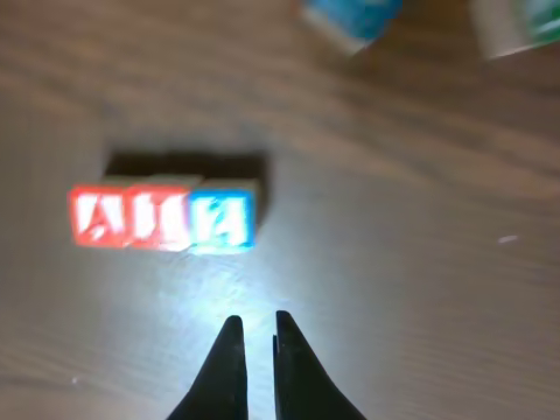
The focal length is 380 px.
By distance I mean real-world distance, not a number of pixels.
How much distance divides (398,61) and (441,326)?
0.139 m

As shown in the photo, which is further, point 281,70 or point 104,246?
point 104,246

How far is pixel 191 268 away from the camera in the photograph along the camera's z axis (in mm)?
214

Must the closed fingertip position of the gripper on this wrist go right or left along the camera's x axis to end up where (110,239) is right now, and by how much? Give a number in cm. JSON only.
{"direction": "left", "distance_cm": 7.6}

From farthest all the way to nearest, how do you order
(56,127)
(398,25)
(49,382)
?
(49,382) > (56,127) > (398,25)

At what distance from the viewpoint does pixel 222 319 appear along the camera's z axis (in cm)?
22.0

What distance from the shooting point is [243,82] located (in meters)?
0.186

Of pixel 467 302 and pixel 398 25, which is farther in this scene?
pixel 467 302

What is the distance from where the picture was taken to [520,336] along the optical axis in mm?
210

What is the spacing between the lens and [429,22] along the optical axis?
175mm

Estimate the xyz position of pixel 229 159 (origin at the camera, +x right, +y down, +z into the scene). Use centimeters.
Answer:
(-2.7, -2.6, 19.6)

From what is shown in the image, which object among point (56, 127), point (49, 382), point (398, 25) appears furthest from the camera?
point (49, 382)

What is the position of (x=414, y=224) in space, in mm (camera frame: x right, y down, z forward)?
(68, 7, 198)

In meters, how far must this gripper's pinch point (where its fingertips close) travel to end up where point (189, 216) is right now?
0.091

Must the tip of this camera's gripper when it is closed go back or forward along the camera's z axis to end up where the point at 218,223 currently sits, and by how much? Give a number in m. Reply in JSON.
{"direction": "forward", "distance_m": 0.078}

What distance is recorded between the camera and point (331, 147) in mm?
192

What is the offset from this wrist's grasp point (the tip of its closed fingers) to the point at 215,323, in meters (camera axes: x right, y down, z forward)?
(-0.031, 0.033, 0.127)

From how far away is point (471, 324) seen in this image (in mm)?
210

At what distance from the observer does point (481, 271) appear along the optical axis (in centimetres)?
20.2

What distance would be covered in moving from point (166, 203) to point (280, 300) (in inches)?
3.40

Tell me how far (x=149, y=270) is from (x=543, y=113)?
21.4 cm

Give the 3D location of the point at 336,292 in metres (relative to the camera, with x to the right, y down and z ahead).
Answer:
(0.030, 0.045, 0.211)

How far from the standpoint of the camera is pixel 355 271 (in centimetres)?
20.7

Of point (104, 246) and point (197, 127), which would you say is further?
point (104, 246)

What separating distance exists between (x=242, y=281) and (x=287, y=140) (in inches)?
3.24

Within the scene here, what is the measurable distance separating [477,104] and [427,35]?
3.9 cm

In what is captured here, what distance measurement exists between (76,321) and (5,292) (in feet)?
0.166
